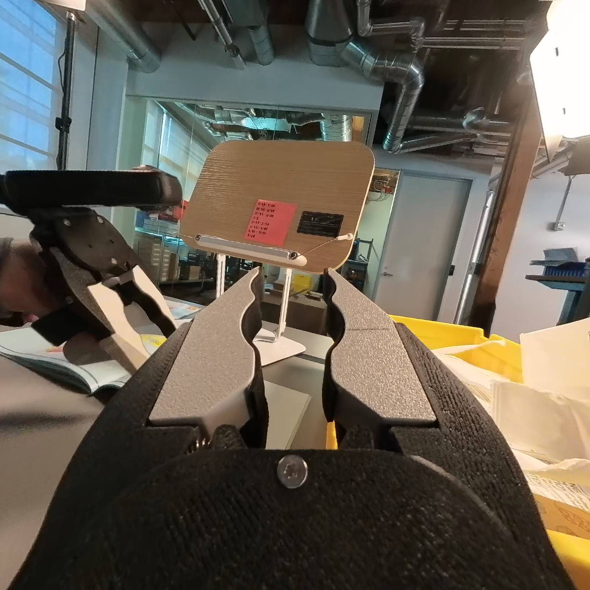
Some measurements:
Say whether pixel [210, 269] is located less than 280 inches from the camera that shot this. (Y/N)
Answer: Y
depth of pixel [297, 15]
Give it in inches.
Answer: 101.6 inches
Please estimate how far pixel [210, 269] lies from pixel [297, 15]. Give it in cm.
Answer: 331.7 centimeters
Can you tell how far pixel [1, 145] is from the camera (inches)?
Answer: 93.9 inches
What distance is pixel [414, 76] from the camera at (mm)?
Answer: 2273 millimeters
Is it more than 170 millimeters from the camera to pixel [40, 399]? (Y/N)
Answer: Y
